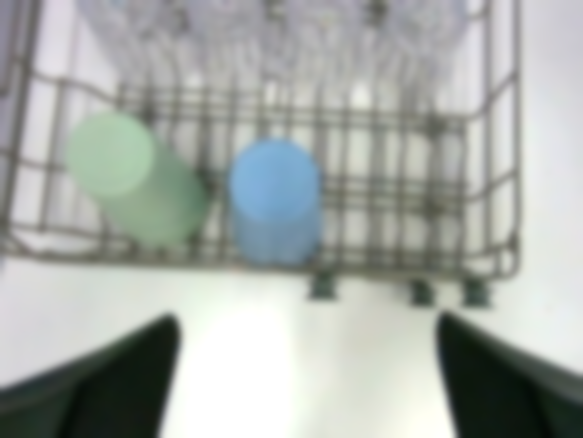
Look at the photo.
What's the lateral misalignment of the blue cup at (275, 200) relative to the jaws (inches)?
0.8 to the left
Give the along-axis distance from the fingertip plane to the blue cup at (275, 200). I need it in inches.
5.4
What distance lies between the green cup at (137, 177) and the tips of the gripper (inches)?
7.7
